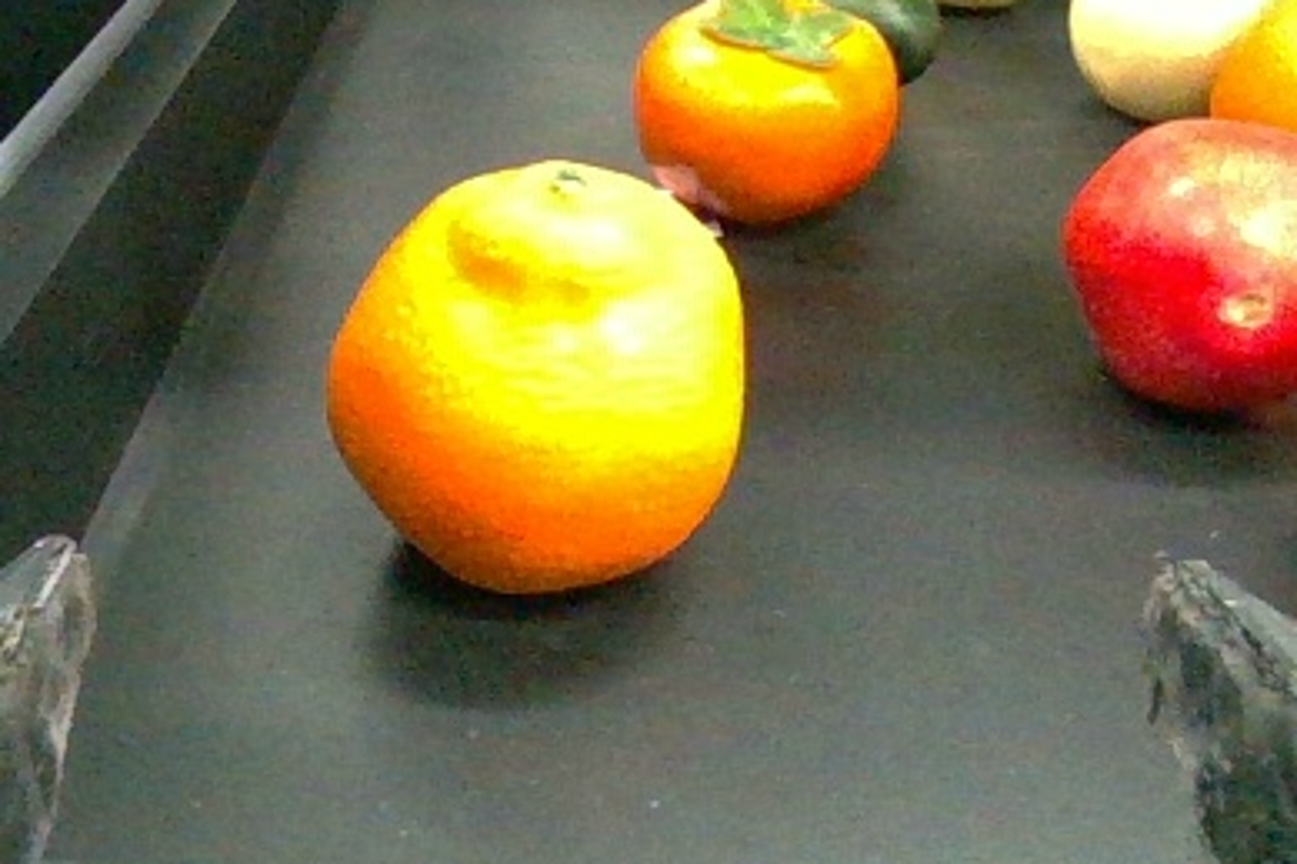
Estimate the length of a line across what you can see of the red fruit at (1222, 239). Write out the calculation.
Physical size ≈ 8.0 cm
Edge pixels: (1178, 120), (1280, 396)
Apparent size = √((1280 − 1178)² + (396 − 120)²) = 294 px
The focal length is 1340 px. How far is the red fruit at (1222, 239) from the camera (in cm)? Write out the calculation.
Distance from the camera = focal length × physical size / apparent size = 1340 × 8.0 / 294 = 36.5 cm
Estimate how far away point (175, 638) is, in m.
0.298
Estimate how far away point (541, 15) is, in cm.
67.0
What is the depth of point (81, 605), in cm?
10.0
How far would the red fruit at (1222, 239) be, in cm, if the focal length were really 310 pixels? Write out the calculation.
Distance from the camera = focal length × physical size / apparent size = 310 × 8.0 / 294 = 8.4 cm
